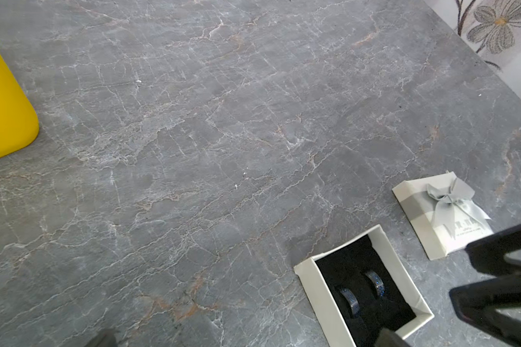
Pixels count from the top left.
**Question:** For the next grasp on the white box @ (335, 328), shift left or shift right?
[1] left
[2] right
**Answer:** 2

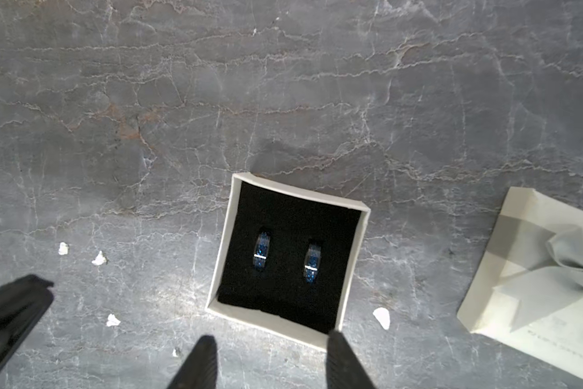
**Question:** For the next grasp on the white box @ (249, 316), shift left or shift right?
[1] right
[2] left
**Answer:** 2

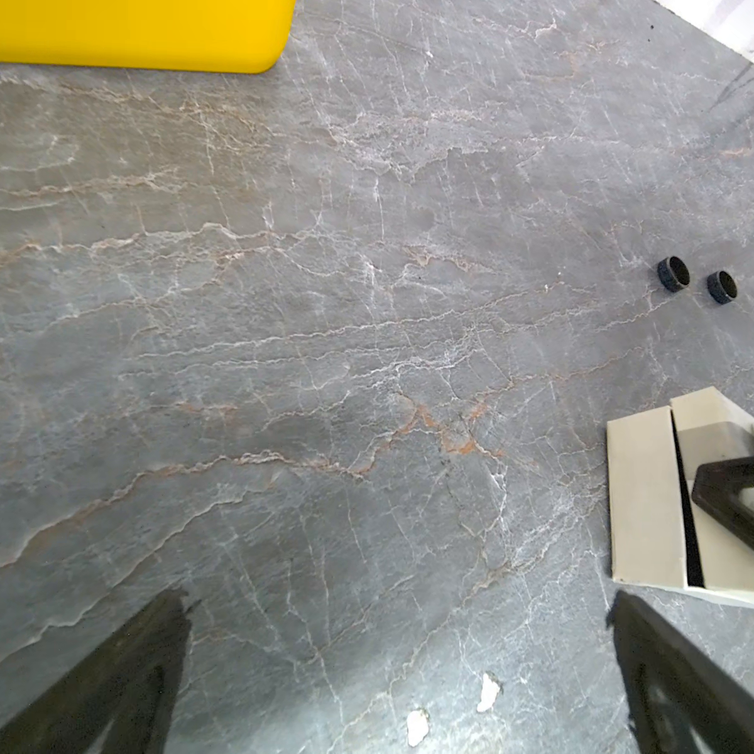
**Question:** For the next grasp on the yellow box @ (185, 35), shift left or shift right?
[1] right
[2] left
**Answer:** 2

